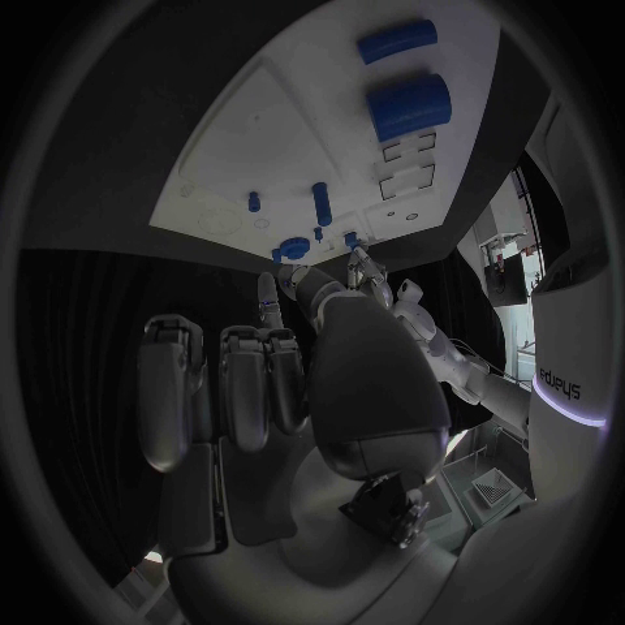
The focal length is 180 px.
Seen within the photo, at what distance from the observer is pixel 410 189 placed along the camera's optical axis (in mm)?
177

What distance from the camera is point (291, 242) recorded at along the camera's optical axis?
1.032 ft

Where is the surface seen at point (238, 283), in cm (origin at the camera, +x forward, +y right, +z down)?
(81.3, -34.4, -11.2)

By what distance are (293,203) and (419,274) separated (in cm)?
127.5

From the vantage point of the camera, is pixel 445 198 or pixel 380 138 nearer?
pixel 380 138

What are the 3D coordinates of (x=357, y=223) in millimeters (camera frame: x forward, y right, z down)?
(287, 86, -125)

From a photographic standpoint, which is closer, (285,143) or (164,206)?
(285,143)

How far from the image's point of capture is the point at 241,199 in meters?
0.170

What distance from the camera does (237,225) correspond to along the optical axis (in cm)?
23.9

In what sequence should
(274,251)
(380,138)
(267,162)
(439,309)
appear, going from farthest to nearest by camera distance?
(439,309) → (274,251) → (267,162) → (380,138)

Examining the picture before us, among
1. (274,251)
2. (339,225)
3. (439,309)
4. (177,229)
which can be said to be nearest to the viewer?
(177,229)

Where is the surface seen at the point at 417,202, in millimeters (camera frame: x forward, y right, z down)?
(227, 173, -140)

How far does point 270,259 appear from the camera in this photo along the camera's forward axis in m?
0.409

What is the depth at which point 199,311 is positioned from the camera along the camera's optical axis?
693mm

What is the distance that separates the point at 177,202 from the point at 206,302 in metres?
0.642

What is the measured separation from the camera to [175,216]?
17.7 centimetres

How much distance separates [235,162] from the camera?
122mm

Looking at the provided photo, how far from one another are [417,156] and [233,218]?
235 millimetres

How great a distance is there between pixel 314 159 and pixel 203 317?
0.754 metres

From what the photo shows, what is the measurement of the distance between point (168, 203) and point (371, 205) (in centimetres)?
28.1

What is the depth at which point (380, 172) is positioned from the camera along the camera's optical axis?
0.159 metres

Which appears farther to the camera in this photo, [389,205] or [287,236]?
[287,236]

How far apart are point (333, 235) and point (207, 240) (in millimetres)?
231
